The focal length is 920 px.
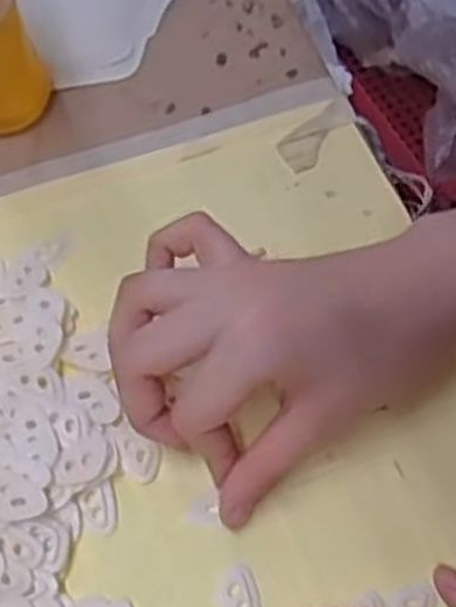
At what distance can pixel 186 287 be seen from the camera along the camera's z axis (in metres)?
0.352

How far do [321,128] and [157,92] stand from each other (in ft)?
0.277

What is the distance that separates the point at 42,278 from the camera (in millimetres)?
420

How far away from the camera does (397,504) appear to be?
0.360 metres

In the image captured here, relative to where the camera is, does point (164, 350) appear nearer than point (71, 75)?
Yes

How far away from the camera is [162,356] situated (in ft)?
1.106

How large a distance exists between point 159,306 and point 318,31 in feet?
1.427

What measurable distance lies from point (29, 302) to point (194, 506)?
0.116m

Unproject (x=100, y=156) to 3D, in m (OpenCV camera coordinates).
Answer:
(-0.060, -0.069, 0.460)

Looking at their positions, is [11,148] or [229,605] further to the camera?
[11,148]

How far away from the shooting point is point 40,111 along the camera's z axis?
1.533 ft

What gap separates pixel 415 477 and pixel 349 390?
55mm

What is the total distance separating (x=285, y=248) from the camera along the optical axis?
16.86 inches

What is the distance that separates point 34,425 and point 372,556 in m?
0.143

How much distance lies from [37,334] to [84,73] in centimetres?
15.7

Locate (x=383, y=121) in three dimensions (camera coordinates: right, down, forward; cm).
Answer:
(15.8, -18.3, 95.3)

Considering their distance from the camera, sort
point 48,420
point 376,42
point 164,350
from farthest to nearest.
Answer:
point 376,42, point 48,420, point 164,350

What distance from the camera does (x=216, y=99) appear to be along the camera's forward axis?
0.476 metres

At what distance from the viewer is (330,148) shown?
1.490 ft

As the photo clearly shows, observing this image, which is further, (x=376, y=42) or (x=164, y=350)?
(x=376, y=42)

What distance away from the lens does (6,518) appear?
34.8 cm

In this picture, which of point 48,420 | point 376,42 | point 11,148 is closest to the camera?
point 48,420

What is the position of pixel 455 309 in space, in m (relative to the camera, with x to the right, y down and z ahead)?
(0.088, 0.002, 0.352)
